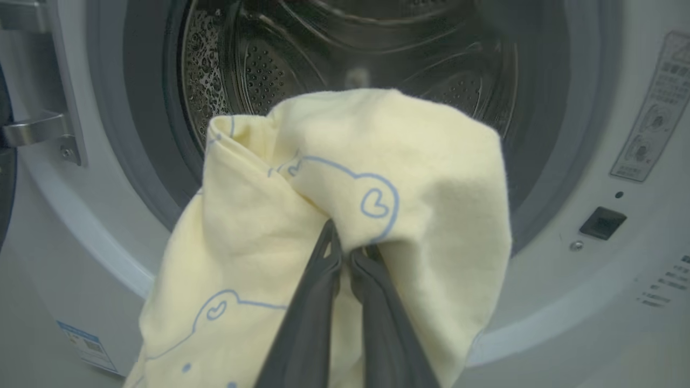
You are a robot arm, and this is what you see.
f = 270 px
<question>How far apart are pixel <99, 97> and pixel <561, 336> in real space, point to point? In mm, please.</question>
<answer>386</answer>
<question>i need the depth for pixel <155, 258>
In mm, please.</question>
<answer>243</answer>
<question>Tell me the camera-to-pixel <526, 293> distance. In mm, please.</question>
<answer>202</answer>
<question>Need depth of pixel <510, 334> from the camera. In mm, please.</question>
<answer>214</answer>
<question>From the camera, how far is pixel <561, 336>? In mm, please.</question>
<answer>199</answer>
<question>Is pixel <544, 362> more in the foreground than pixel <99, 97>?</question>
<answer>no</answer>
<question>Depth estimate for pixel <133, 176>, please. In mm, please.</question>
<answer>204</answer>
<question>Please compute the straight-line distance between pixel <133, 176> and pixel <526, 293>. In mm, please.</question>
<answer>320</answer>
